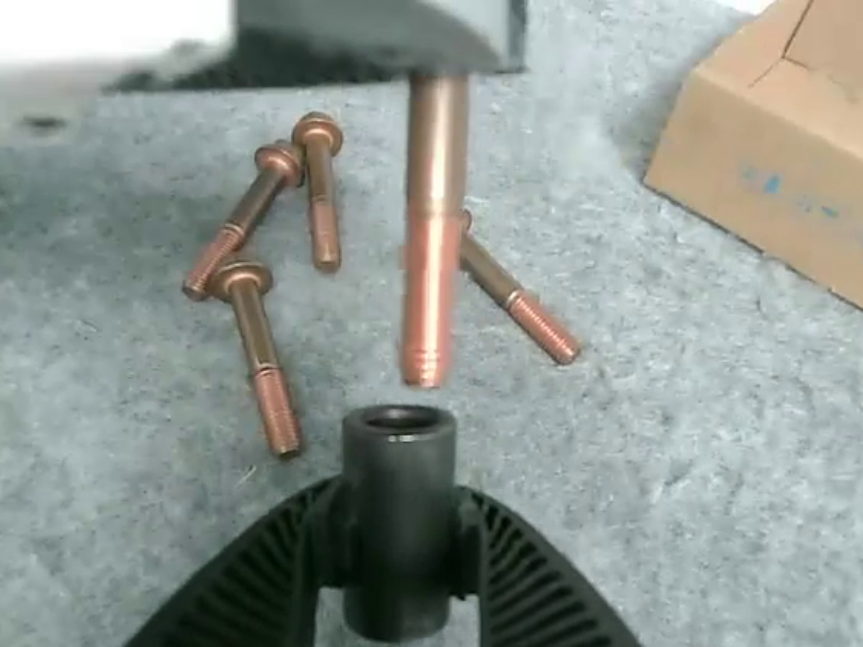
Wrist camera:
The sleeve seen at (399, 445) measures 0.02 metres across.
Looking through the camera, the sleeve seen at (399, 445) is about 0.11 metres away.
